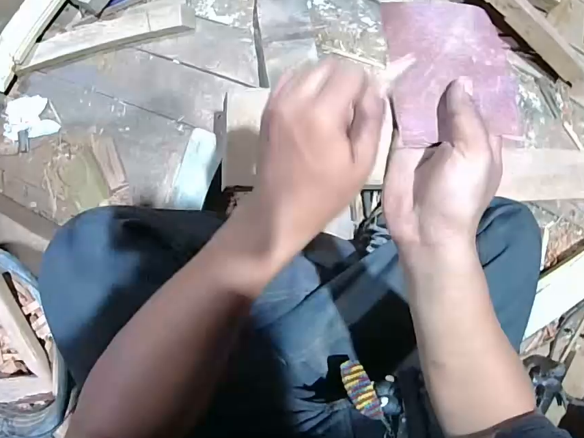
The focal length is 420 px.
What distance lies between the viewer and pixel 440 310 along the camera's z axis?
0.913 feet

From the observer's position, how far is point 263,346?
1.503 ft

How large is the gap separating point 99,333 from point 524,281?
472mm

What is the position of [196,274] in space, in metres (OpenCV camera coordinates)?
(-0.065, 0.038, 0.280)

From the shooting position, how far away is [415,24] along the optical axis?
24.2 cm

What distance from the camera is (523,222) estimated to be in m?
0.464

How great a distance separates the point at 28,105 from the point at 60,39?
0.480 ft

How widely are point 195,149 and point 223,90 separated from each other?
0.127 metres

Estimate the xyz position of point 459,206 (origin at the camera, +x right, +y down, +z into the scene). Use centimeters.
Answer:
(10.1, -0.7, 23.7)

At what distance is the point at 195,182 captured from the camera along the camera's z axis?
0.675 meters

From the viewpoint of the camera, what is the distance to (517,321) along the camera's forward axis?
46.0cm

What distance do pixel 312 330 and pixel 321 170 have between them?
29.7 cm

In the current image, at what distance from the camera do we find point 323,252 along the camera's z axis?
22.52 inches

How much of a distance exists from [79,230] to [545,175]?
826mm

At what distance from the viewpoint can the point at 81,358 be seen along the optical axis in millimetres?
295

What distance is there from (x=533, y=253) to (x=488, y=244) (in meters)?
0.076

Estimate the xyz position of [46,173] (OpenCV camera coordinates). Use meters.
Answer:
(-0.471, -0.085, 0.697)

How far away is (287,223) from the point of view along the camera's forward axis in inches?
10.64
